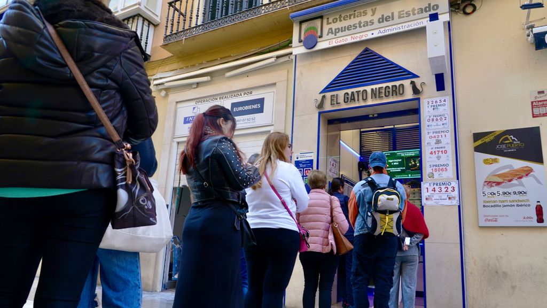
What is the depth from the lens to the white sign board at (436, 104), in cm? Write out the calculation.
Edges: (423, 105), (449, 105)
Actual span across the line of sight ≈ 39.1 cm
Span in pixels = 449 - 423 = 26 px
Focal length ≈ 410 px
Depth = focal length · actual span / span in pixels = 410 · 39.1 / 26 = 616.6 cm
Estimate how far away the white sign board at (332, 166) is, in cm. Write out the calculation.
Edges: (333, 156), (333, 177)
Actual span across the line of sight ≈ 37.8 cm
Span in pixels = 177 - 156 = 21 px
Depth = focal length · actual span / span in pixels = 410 · 37.8 / 21 = 738.0 cm
